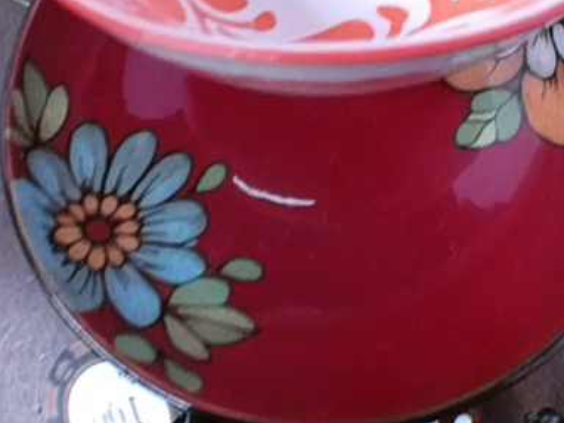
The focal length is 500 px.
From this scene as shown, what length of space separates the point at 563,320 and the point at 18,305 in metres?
0.129

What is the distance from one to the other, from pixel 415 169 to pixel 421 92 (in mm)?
19

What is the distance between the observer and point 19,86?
11.0 cm

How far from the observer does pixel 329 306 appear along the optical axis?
0.338 ft

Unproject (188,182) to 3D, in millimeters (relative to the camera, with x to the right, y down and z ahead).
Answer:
(-22, -6, 114)

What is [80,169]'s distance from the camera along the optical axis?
0.112m

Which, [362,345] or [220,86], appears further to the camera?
[220,86]

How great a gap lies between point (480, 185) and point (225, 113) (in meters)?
0.061

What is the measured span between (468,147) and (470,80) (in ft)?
0.055

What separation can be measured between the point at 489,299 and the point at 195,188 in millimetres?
68

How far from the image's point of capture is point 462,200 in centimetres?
10.5

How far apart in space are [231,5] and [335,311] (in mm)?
67

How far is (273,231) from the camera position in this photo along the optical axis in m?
0.110

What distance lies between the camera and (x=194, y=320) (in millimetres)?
103

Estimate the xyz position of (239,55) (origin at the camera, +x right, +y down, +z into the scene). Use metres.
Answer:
(-0.005, -0.018, 0.057)

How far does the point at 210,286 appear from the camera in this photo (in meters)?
0.106

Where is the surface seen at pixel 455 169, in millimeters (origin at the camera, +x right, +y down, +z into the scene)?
(39, -9, 107)

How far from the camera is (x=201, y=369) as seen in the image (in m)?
0.095

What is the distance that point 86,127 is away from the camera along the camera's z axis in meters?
0.115
